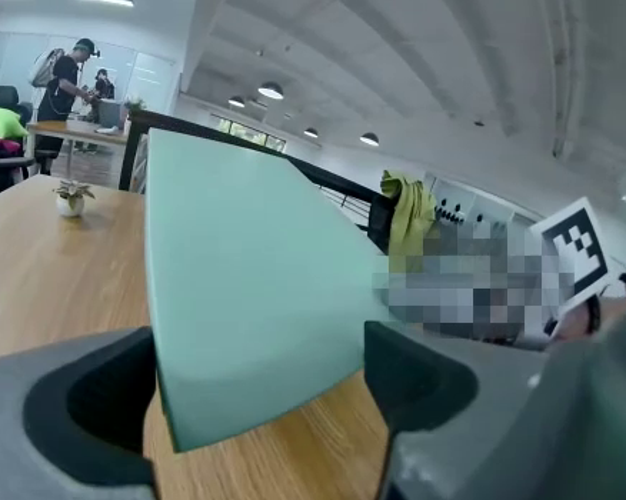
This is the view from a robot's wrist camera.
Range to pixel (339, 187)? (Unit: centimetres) About 108.5 cm.
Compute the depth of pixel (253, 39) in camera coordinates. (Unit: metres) About 3.251 m.
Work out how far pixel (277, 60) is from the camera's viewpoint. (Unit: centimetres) About 401.9 cm.
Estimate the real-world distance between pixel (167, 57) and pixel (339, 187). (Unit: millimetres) About 5092 mm.
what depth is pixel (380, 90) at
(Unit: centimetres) About 454.0 cm.
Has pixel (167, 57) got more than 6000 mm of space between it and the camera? No.
